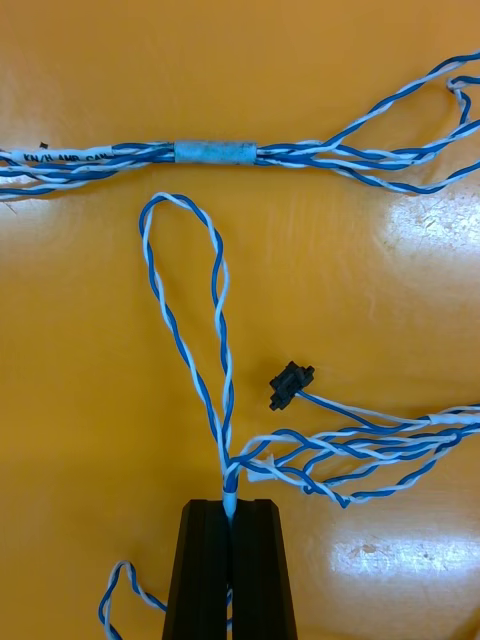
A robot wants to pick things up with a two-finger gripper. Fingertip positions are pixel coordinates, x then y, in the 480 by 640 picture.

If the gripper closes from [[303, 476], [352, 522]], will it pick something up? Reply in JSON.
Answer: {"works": false, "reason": "misses"}

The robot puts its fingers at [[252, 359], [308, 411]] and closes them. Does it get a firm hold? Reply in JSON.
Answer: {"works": true}

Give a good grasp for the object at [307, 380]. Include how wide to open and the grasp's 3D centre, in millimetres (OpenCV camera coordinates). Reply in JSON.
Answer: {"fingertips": [[242, 345], [321, 420]], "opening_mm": 31, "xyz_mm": [14, 18, 108]}

